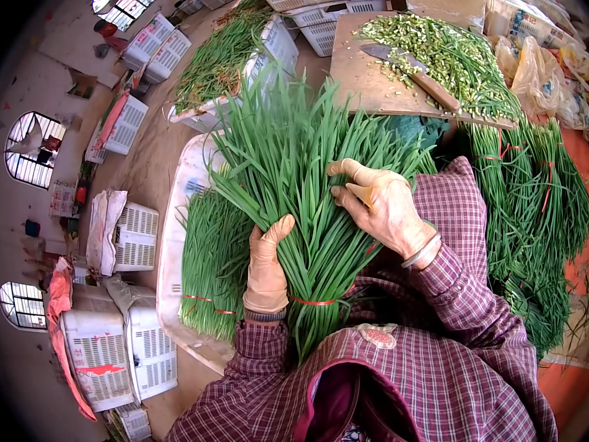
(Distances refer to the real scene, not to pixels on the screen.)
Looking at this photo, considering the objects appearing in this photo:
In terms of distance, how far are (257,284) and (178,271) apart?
1.801ft

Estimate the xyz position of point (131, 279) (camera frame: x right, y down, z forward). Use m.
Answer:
(-1.057, 0.372, 1.150)

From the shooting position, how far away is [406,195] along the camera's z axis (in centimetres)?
23.9

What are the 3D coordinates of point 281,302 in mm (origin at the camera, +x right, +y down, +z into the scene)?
(-20, 118, 316)

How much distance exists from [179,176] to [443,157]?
865 millimetres

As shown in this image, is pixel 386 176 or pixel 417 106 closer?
pixel 386 176

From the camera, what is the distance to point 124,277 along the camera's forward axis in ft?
3.66

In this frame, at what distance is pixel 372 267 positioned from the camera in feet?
1.41

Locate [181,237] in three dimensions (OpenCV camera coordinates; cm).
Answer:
(-39.2, 5.5, 71.7)

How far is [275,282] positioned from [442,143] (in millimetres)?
635

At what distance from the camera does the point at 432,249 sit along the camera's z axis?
0.22m

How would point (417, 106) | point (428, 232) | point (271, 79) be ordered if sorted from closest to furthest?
point (428, 232), point (417, 106), point (271, 79)

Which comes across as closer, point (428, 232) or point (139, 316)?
point (428, 232)

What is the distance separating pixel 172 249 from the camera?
691mm

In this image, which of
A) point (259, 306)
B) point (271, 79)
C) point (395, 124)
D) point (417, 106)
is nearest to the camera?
point (259, 306)

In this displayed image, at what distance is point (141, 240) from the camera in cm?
114.3

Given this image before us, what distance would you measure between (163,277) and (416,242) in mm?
741

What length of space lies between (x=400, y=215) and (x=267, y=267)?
18.3cm

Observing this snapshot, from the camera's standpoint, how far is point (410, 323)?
12.23 inches

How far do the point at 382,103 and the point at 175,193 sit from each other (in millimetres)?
677

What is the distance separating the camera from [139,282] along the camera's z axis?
1.20 metres

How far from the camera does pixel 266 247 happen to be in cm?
29.8
